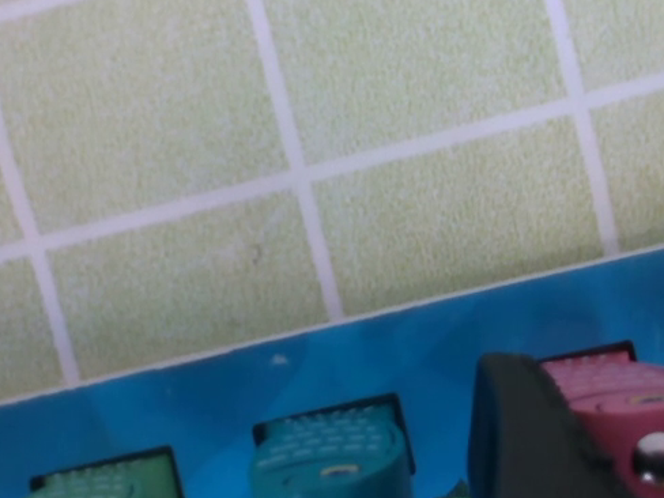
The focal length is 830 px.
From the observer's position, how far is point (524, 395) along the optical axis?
0.328 feet

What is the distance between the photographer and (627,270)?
0.14m

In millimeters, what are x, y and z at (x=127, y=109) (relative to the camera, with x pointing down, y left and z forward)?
(-28, 41, 164)

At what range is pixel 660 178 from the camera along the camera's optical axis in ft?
0.51

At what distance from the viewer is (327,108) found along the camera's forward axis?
162mm

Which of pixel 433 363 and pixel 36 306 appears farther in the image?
pixel 36 306

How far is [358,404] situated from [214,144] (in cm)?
6.0

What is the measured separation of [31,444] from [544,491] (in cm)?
9.6

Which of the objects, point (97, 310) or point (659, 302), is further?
point (97, 310)

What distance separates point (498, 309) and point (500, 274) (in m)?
0.02

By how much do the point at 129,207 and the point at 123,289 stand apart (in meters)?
0.02

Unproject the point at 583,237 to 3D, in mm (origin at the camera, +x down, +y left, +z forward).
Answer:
(-2, -46, 155)

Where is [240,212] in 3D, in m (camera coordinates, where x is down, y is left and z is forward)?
(-0.007, 0.018, 0.163)

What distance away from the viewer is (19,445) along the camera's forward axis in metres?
0.14

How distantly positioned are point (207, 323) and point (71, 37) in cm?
6.3

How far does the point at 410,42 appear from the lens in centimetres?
16.1

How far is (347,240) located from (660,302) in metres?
0.06

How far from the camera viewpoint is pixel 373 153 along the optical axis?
6.34 inches

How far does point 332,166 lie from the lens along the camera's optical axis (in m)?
0.16

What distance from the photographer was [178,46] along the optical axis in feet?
0.54
